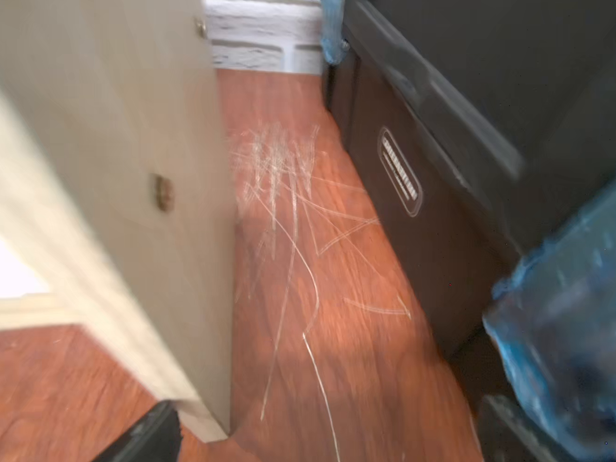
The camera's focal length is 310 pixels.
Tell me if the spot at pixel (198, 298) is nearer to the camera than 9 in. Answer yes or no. Yes
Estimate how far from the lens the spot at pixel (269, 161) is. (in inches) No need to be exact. About 11 in
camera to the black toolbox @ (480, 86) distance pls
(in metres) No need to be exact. About 0.11 m
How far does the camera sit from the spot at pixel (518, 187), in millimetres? About 92 mm
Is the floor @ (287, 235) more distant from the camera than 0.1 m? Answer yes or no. Yes
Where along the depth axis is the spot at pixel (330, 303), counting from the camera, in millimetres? About 186 mm
